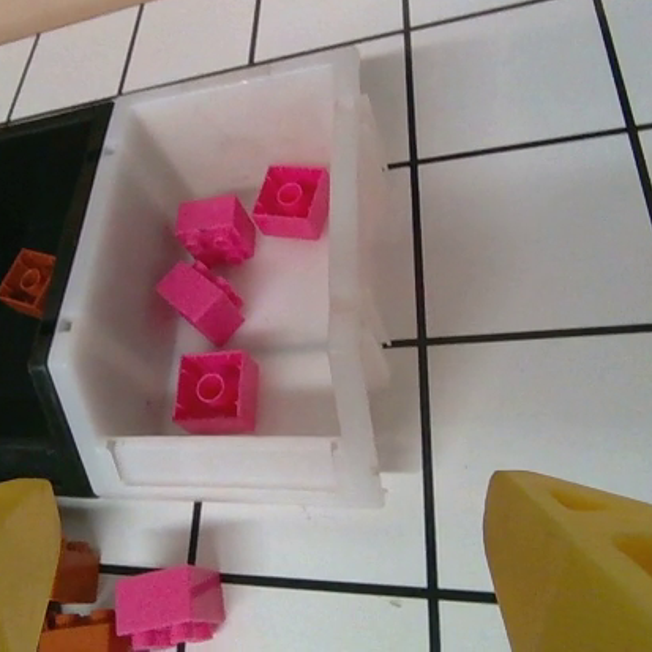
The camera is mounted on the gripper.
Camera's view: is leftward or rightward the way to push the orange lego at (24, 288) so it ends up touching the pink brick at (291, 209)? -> rightward
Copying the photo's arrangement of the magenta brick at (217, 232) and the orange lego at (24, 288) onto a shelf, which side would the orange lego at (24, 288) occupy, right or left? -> left
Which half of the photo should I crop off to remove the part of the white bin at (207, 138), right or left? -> left
